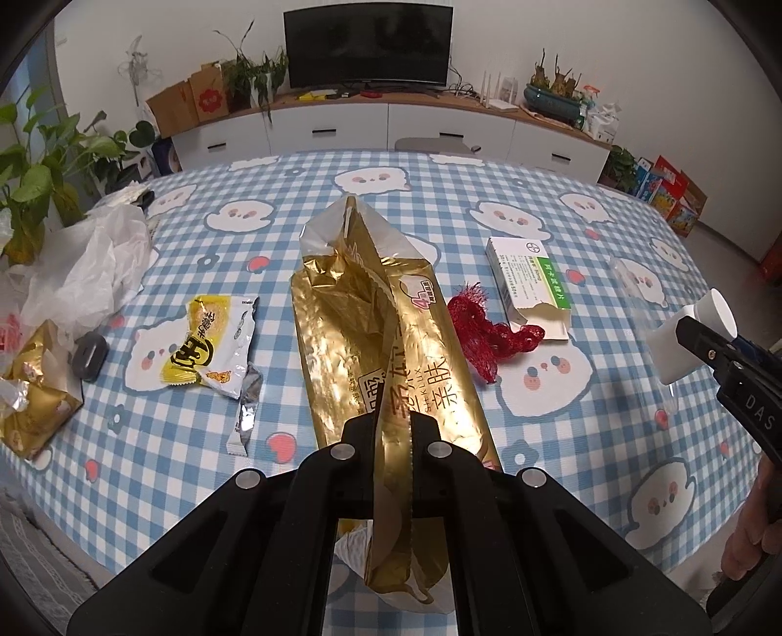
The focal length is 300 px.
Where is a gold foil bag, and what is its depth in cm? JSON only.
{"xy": [373, 321], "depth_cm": 14.2}
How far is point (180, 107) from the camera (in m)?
0.87
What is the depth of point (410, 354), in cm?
14.4
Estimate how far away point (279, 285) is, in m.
0.27
